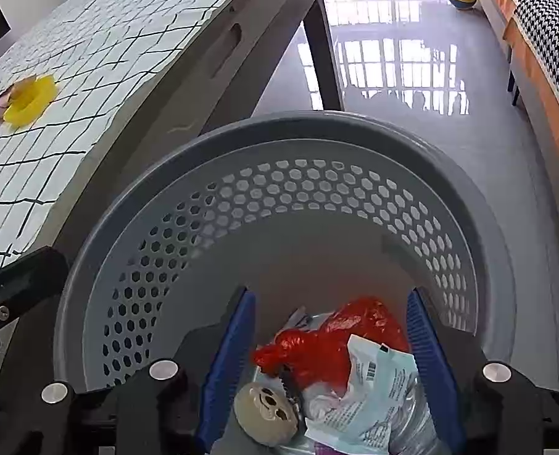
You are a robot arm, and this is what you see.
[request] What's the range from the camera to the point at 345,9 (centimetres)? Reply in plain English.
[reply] The distance between the lens and the point at 345,9 is 193.3 centimetres.
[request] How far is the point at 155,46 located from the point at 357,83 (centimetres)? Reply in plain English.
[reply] Measured point to point, the point at 155,46 and the point at 357,83 are 126.2 centimetres apart.
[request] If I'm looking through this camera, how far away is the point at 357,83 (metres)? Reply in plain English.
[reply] The point at 357,83 appears at a camera distance of 1.451 metres.
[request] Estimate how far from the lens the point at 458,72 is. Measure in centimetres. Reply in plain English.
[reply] The point at 458,72 appears at a camera distance of 134.7 centimetres.
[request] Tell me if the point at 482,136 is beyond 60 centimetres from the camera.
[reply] Yes.
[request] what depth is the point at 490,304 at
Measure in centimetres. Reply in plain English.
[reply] Seen from the camera, the point at 490,304 lies at a depth of 13.8 centimetres.
